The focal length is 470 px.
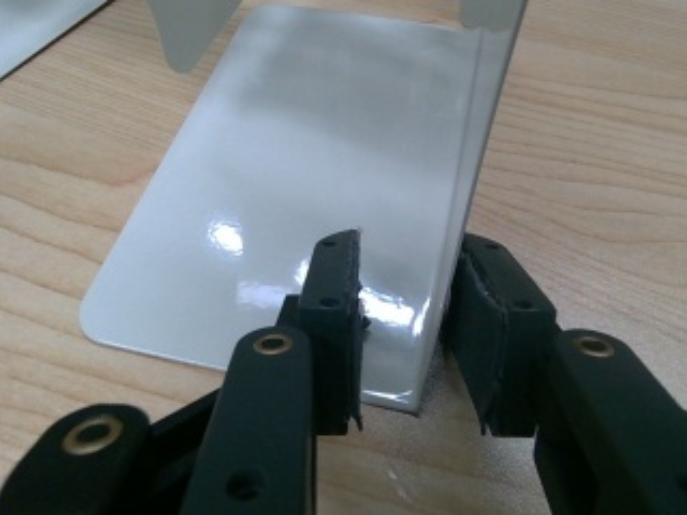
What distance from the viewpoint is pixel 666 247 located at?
4.56 inches

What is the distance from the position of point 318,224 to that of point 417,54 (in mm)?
75

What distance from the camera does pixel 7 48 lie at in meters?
0.177

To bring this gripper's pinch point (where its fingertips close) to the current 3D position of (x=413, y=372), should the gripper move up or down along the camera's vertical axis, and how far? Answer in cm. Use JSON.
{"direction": "down", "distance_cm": 1.9}

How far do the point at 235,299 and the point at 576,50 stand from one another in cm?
14.1

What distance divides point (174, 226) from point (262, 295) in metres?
0.034

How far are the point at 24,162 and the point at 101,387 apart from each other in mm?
82

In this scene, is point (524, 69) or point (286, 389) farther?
point (524, 69)

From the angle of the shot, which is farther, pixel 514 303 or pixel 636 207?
pixel 636 207

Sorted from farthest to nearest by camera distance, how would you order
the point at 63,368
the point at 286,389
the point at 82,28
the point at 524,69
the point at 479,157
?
the point at 82,28
the point at 524,69
the point at 479,157
the point at 63,368
the point at 286,389

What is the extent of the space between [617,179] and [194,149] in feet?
0.408

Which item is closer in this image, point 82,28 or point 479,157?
point 479,157

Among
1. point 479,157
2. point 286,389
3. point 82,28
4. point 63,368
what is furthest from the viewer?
point 82,28

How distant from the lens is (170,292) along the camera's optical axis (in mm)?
120

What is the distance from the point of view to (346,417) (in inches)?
2.97

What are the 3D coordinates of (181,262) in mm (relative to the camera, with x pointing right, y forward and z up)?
(-42, 124, -1)

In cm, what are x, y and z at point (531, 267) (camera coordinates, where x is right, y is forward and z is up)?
(4.8, 11.6, -0.2)

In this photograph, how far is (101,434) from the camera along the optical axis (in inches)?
2.34

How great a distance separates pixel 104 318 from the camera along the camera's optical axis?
11.7 cm

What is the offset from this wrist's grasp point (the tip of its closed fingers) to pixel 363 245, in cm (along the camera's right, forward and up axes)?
(-0.9, 1.0, 1.0)

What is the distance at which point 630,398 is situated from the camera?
0.056 meters

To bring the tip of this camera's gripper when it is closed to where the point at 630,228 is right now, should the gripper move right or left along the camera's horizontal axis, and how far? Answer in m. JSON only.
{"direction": "right", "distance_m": 0.061}

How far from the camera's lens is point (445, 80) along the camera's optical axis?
0.151 meters

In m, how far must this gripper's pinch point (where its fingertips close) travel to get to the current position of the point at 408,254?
0.009

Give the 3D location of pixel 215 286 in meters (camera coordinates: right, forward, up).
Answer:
(-0.032, 0.120, -0.007)

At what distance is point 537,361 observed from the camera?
70 millimetres

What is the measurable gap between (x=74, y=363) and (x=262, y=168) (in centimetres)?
6.9
